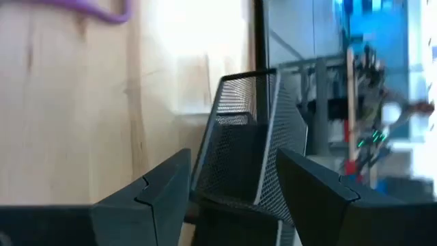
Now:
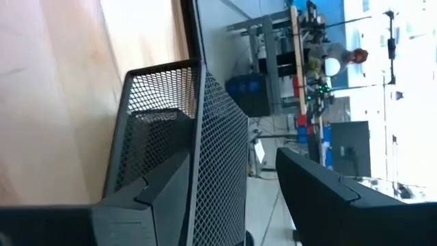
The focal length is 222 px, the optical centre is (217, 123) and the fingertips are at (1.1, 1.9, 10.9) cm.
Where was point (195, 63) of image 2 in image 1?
[272, 70]
